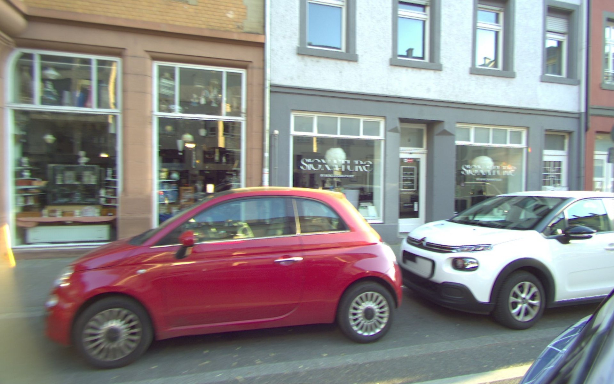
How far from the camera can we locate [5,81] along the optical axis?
5937mm

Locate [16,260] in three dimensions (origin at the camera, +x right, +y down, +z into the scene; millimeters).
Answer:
(-5318, 1280, 5902)

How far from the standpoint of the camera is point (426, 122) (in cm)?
862

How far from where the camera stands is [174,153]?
17.2 meters

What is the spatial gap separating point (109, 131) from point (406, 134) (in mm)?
7055

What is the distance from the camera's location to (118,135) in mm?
6497

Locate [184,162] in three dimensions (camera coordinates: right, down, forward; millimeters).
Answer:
(-7375, -1534, 19853)

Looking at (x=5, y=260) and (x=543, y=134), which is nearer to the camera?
(x=5, y=260)

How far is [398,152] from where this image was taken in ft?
26.2

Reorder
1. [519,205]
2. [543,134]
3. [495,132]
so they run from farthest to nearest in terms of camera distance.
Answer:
[543,134] > [495,132] > [519,205]

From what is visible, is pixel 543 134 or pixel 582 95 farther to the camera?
pixel 543 134

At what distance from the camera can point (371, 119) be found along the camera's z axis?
7795 millimetres

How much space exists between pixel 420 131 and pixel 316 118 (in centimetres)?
312

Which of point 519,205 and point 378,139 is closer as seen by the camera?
point 519,205

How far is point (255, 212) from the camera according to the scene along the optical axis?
3105 mm

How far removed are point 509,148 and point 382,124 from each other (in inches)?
191

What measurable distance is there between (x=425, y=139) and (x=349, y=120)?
2398mm

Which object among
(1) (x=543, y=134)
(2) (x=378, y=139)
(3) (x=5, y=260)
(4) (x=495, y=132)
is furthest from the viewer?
(1) (x=543, y=134)

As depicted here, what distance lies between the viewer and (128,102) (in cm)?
637

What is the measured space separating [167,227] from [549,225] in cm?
413

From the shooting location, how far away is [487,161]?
28.6 ft

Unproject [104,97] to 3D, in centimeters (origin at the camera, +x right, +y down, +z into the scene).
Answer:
(-405, -178, 648)

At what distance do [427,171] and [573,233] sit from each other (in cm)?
516
